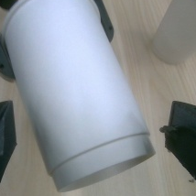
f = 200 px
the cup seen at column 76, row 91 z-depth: 105 millimetres
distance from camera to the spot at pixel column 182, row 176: 243 millimetres
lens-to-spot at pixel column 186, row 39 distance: 273 millimetres
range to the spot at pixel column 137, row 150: 102 millimetres
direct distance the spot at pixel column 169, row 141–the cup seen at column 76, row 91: 51 millimetres
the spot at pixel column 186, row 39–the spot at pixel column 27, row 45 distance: 225 millimetres
